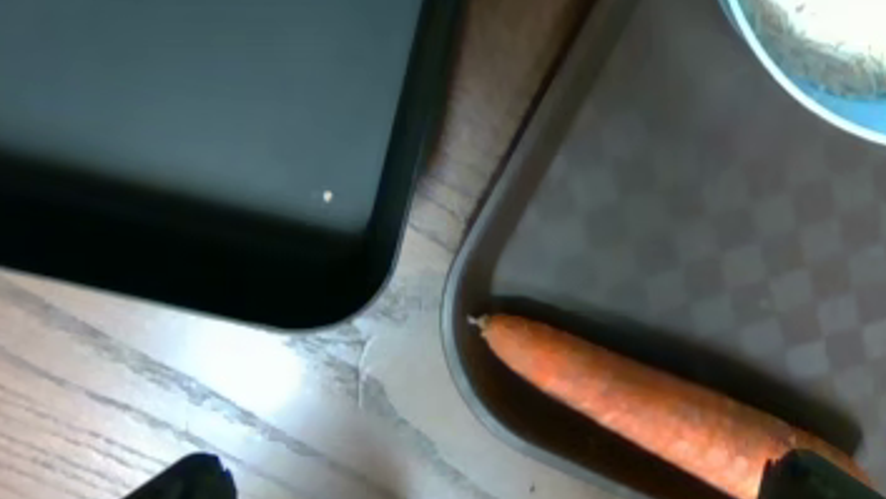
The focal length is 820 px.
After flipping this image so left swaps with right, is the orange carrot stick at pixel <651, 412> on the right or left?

left

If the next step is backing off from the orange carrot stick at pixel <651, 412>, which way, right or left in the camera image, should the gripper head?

left

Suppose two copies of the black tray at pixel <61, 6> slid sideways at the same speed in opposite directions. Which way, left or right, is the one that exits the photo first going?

left

